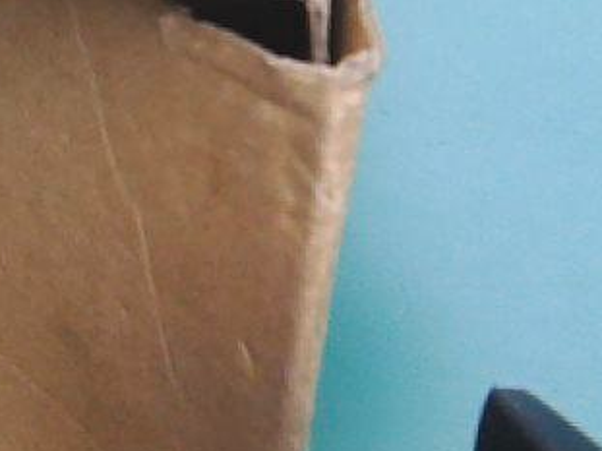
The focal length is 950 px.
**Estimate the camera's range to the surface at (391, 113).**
Roughly 288 millimeters.

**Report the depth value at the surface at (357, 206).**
It's roughly 288 millimeters from the lens.

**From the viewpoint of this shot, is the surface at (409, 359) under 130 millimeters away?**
no

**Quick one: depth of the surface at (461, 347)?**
Around 287 millimeters.

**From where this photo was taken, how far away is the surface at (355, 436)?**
Its depth is about 286 millimeters.

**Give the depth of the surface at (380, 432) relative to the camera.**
Maybe 286 millimeters.

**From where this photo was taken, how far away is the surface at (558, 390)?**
Its depth is about 286 millimeters.

